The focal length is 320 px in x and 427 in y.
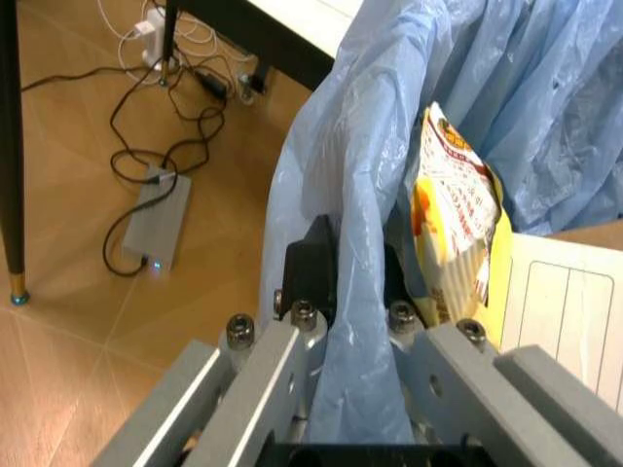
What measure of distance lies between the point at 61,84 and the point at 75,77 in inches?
2.01

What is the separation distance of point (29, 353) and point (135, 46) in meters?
0.97

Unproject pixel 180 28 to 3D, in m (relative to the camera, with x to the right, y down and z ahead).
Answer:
(-0.597, -0.728, 1.448)

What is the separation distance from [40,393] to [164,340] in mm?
261

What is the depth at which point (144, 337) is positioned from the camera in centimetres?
83.5

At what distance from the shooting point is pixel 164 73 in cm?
124.5

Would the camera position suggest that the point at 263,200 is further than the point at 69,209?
Yes

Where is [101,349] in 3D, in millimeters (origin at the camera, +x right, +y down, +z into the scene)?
(-518, 206, 783)

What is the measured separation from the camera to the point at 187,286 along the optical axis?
94.3 centimetres

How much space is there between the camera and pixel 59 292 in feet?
2.62

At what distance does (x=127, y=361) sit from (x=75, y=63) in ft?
2.85

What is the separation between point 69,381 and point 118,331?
12.6 cm

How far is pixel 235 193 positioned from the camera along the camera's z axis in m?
1.17

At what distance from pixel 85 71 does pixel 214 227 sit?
0.65m

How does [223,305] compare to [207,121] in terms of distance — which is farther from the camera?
[207,121]

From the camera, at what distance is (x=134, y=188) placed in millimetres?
1011

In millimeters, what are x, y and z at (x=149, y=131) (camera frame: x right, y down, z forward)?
(-577, -289, 1132)

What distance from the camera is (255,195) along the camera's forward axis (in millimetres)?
1204

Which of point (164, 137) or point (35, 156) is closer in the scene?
point (35, 156)

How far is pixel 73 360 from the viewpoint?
2.460ft

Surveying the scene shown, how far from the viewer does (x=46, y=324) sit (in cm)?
75.9
